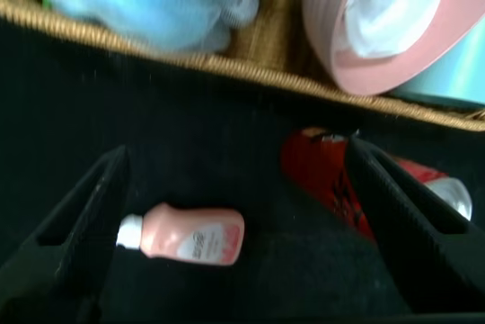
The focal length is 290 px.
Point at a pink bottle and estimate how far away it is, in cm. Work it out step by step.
Location: (196, 235)
Endpoints: (177, 260), (183, 209)
Apparent size = √((183 − 177)² + (260 − 209)²) = 51 px
Physical size ≈ 4.6 cm
Depth = focal length × physical size ÷ apparent size = 290 × 4.6 ÷ 51 = 26.2 cm
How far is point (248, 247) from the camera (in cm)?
31.6
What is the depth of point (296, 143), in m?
0.267
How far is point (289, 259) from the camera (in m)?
0.333
